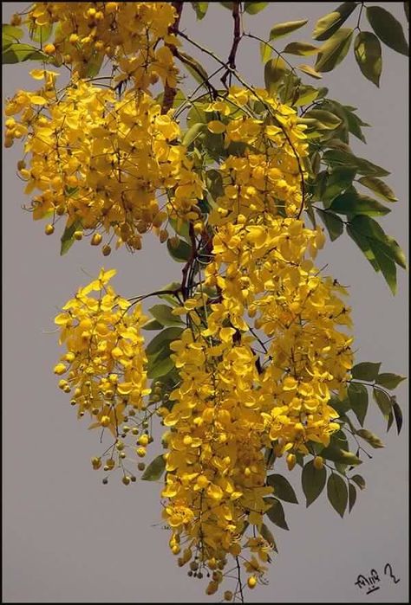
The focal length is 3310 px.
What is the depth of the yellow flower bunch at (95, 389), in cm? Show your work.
Opposite edges: (112, 270), (125, 484)
Physical size ≈ 31.3 cm
Size in pixels = √((125 - 112)² + (484 - 270)²) = 214 px
Distance = focal length · physical size / size in pixels = 3310 · 31.3 / 214 = 484.1 cm
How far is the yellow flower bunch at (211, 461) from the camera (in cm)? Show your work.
Opposite edges: (196, 332), (213, 593)
Physical size ≈ 37.6 cm
Size in pixels = √((213 - 196)² + (593 - 332)²) = 262 px
Distance = focal length · physical size / size in pixels = 3310 · 37.6 / 262 = 475.0 cm
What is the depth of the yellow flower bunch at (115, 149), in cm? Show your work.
Opposite edges: (19, 174), (198, 175)
Physical size ≈ 26.0 cm
Size in pixels = √((198 - 19)² + (175 - 174)²) = 179 px
Distance = focal length · physical size / size in pixels = 3310 · 26.0 / 179 = 480.8 cm
